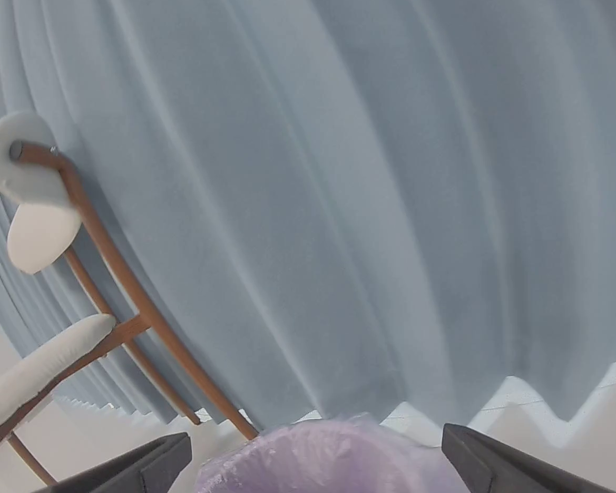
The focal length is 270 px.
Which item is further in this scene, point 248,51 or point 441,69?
point 248,51

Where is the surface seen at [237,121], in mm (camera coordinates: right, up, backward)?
(-83, 151, -317)

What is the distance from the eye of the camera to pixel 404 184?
232mm

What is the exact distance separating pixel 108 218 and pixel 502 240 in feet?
1.852

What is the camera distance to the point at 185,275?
1.413ft

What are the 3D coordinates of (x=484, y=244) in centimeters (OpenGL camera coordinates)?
(20.3, 0.9, -28.3)

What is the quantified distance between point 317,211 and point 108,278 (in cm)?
57.8

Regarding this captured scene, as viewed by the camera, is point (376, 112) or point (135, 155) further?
point (135, 155)

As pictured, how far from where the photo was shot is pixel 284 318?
1.086 ft

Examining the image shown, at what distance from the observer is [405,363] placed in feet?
1.224

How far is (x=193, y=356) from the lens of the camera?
425 mm

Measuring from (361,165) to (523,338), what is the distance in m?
0.335

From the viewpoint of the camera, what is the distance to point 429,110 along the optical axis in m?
0.259

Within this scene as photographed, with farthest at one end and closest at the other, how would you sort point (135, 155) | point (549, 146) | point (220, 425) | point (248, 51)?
1. point (220, 425)
2. point (135, 155)
3. point (248, 51)
4. point (549, 146)

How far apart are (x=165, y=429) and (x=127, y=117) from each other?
0.850 metres

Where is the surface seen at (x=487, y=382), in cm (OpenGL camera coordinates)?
(25.2, -17.8, -30.1)

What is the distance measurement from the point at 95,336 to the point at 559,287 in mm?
613

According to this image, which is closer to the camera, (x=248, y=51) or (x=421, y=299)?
(x=421, y=299)

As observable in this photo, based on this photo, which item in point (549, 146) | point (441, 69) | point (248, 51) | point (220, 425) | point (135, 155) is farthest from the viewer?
point (220, 425)

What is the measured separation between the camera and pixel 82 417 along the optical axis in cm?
100.7

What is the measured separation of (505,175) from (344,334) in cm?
28.3

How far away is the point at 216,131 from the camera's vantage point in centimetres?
30.7

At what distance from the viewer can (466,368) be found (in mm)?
279
